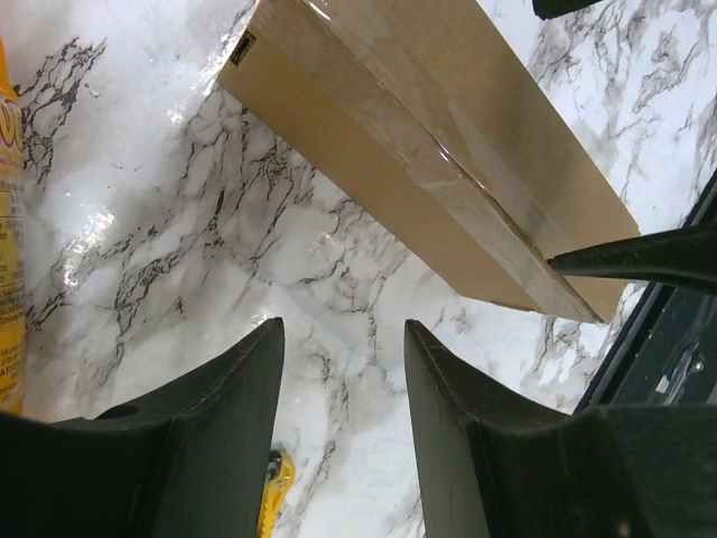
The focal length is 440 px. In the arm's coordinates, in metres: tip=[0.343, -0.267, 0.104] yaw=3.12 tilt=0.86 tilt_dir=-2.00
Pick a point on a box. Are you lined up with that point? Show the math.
Box: at (404, 98)
Where the gripper would land if it went straight down: (279, 295)
Offset right in the image ≈ 0.014 m
Offset up in the image ≈ 0.073 m
Image right, in the arm's axes = (cos(yaw), sin(yaw)) = (cos(3.12), sin(3.12)) = (-1.000, 0.022)
Image up, in the arm's axes = (-sin(yaw), cos(yaw)) = (-0.022, -1.000)
Move = offset right × image right + offset up × image up = 0.014 × (-1.000, 0.022) + 0.073 × (-0.022, -1.000) = (-0.016, -0.073) m
Target = tip + move = (0.343, -0.267) + (-0.016, -0.073) = (0.327, -0.340) m
Distance to move = √((-0.016)² + (-0.073)²) = 0.075 m
Lined up (within 0.02 m)? 0.075 ≥ 0.02, so no
